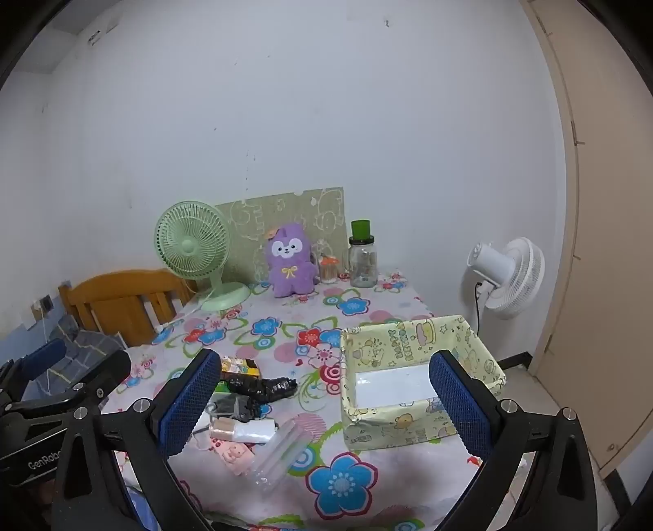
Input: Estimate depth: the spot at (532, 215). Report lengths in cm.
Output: 77.6 centimeters.
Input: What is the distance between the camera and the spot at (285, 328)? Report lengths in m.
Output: 0.572 meters.
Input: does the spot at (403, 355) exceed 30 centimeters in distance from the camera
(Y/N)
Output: Y.
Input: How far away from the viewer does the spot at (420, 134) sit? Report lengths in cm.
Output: 68.7 centimeters.
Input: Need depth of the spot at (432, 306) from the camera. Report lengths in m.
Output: 0.923 meters.
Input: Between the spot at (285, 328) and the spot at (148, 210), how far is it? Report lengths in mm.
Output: 695 millimeters.
